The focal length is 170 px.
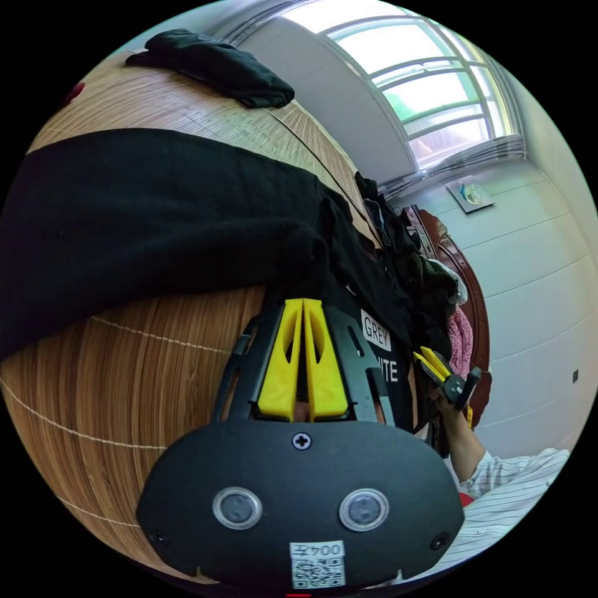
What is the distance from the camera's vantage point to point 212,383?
0.420ft

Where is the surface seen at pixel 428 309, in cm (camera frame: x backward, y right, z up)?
(-75.9, 63.6, -1.9)

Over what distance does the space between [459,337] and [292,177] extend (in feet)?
4.339

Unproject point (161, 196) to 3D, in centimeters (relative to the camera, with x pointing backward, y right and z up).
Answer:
(-11.9, -14.1, 10.8)

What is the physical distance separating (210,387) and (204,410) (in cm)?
2.1

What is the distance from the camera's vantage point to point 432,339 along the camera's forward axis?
715 mm

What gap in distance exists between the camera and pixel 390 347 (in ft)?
1.552

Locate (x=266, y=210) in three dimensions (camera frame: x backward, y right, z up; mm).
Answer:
(-225, -53, 135)

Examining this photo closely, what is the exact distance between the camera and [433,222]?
6.336 feet

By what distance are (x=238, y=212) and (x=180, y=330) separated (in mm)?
151

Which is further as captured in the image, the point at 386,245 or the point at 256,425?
the point at 386,245

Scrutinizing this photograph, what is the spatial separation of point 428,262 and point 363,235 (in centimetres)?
70.0

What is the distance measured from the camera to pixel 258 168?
0.234 m

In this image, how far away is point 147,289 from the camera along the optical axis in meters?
0.104

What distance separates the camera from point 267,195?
0.767 ft

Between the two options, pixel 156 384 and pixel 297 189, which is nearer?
pixel 156 384

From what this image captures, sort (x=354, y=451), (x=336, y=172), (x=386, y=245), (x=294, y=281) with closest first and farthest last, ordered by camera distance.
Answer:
(x=354, y=451)
(x=294, y=281)
(x=336, y=172)
(x=386, y=245)

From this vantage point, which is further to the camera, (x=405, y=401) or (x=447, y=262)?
(x=447, y=262)

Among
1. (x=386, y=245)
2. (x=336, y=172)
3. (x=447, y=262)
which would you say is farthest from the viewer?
(x=447, y=262)

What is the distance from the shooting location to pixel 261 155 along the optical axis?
24.4cm

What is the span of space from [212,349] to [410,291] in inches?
38.13

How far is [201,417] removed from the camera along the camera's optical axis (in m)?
0.110

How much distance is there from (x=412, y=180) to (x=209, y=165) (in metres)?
3.283
